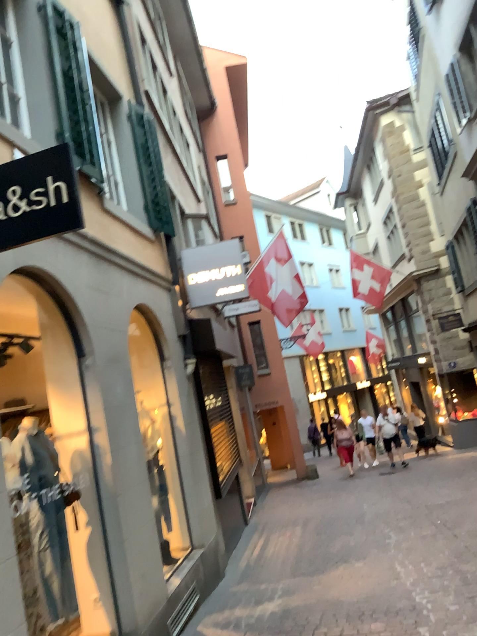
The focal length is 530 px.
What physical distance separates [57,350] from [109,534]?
1.41 m

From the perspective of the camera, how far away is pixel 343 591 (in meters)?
4.55

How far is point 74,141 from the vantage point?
14.6ft

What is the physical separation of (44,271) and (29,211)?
1.41m

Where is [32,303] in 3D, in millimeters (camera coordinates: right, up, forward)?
(-1567, 61, 4062)

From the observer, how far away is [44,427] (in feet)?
13.2

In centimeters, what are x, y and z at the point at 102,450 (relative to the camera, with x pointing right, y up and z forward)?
(-100, -103, 394)

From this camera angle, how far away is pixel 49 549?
3389 millimetres

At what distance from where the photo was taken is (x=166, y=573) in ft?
14.7

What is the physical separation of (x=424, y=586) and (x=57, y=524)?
3.01 metres

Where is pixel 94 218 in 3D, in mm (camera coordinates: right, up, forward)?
(-1238, 801, 4605)

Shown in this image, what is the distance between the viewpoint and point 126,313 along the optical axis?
4.91 meters

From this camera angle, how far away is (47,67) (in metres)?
4.41

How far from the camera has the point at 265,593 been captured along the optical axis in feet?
15.9

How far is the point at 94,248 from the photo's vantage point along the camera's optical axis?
4406 mm
